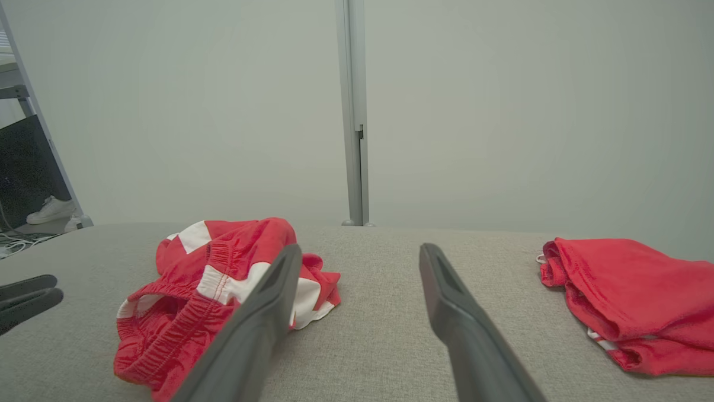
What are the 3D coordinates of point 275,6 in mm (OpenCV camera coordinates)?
(-189, -446, 700)

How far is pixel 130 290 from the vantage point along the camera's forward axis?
32.5cm

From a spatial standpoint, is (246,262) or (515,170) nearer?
(246,262)

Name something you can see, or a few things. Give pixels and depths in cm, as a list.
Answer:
- garment [213, 274]: 21.5 cm
- white shoe [50, 209]: 167.2 cm

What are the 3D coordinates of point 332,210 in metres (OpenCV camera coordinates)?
(-0.073, 0.027, 0.851)

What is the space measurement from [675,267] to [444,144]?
492mm

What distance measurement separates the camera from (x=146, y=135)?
864mm

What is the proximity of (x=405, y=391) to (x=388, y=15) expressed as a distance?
706mm

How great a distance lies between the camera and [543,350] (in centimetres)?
22.7

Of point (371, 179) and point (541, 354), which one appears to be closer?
point (541, 354)

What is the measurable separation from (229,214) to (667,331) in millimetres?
947

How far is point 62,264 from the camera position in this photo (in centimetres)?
40.4

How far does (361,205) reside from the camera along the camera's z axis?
83.6cm

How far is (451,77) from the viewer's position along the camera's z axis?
0.674m

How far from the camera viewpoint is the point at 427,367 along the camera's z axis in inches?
8.47

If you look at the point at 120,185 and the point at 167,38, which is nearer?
the point at 167,38

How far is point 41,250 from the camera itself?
1.527ft

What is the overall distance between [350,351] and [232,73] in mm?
763
